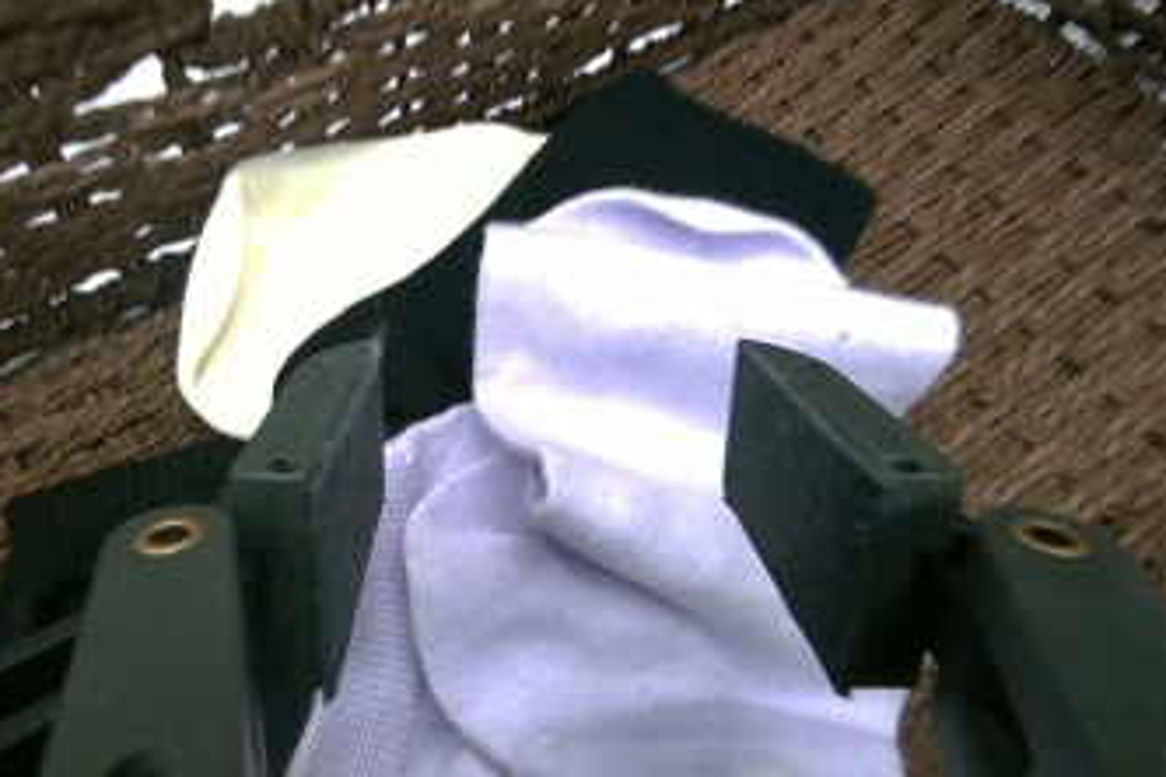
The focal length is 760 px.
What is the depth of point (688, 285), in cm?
13.1
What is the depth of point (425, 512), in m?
0.127
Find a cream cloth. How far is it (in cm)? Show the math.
Position in the image: (313, 253)
Edge pixels: (259, 158), (383, 287)
Apparent size = sqrt((383 - 259)**2 + (287 - 158)**2) = 179 px
Physical size ~ 4.2 cm
Distance from the camera = focal length * physical size / apparent size = 760 * 4.2 / 179 = 17.8 cm
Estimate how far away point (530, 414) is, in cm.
13.3
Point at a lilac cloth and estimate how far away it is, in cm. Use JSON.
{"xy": [611, 358], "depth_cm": 13.3}
